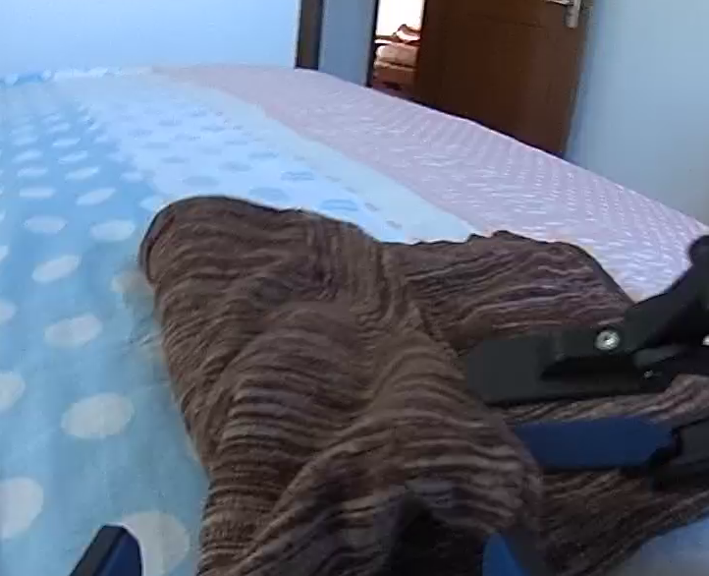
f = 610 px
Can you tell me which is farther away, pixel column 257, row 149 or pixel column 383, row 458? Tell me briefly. That would be pixel column 257, row 149.
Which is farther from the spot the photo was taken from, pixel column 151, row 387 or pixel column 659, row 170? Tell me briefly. Pixel column 659, row 170 is the more distant one.
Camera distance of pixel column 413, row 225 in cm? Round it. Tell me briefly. Looks like 46 centimetres.
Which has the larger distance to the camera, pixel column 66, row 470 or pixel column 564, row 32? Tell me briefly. I think pixel column 564, row 32.
